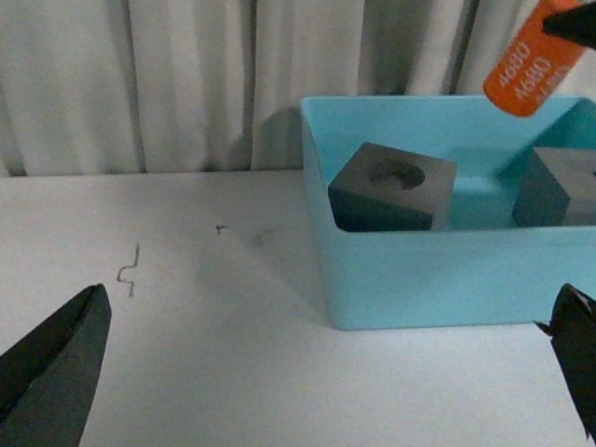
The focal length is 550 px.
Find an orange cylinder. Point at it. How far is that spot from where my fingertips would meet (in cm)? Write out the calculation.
Where the fingertips would meet: pixel (318, 291), depth ≈ 10.2 cm
Orange cylinder: pixel (536, 62), depth ≈ 35.7 cm
Ahead = object depth - fingertip depth = 35.7 - 10.2 = 25.5 cm
Right of the fingertips ≈ 16.6 cm
Down from the fingertips ≈ -9.6 cm
Total distance = sqrt(ahead^2 + right^2 + down^2) = sqrt(25.5^2 + 16.6^2 + (-9.6)^2) = 31.9 cm
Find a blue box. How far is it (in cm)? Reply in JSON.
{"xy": [432, 291], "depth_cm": 40.7}
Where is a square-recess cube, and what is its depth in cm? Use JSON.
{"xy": [569, 187], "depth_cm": 45.9}
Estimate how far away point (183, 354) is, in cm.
41.5
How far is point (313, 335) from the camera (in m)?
0.432
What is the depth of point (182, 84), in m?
0.568
